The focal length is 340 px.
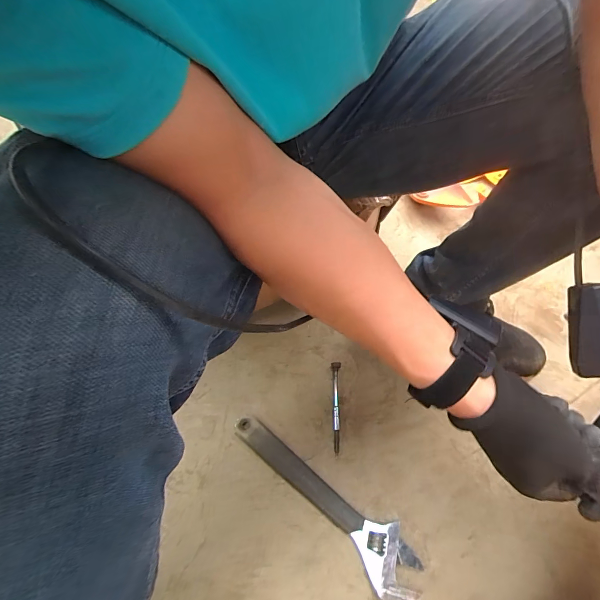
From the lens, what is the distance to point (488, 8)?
0.910ft

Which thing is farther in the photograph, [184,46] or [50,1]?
[184,46]

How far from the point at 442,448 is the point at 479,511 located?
0.084m

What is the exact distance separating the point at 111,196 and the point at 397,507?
18.70 inches

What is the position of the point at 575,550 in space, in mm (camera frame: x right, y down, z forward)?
(346, 314, 399)

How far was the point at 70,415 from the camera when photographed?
0.115m

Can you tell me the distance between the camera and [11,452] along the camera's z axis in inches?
4.17

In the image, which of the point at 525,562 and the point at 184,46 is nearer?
the point at 184,46

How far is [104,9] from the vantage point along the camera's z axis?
0.140m

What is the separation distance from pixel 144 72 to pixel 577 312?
12.39 inches

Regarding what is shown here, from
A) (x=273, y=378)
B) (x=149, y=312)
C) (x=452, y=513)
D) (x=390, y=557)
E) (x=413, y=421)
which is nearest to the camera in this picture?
(x=149, y=312)

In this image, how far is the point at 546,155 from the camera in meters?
0.293

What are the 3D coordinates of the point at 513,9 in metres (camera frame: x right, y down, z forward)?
(0.170, -0.230, 0.263)

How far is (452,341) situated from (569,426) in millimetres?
102

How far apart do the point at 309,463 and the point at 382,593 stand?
161 millimetres

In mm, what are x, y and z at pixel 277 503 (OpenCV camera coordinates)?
(-29, 269, 439)

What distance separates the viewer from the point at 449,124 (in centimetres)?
33.0

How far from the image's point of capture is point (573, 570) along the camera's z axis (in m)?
0.388

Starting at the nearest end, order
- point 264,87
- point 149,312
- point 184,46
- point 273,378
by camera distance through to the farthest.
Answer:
point 149,312 → point 184,46 → point 264,87 → point 273,378

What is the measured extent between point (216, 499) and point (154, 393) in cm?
37.1

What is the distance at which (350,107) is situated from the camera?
34.0 centimetres

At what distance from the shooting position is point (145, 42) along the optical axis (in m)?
0.153

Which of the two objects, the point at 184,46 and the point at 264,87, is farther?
the point at 264,87
